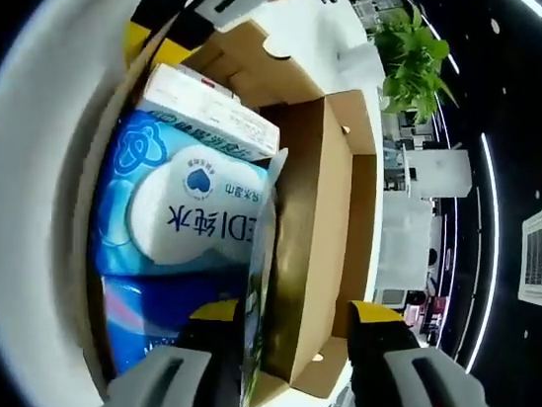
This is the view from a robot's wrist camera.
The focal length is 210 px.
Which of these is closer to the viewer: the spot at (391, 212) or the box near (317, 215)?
The nearer one is the box near (317, 215).

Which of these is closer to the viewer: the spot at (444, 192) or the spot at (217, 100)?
The nearer one is the spot at (217, 100).

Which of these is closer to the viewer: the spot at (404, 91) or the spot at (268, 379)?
The nearer one is the spot at (268, 379).

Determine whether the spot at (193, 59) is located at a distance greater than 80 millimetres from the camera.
Yes

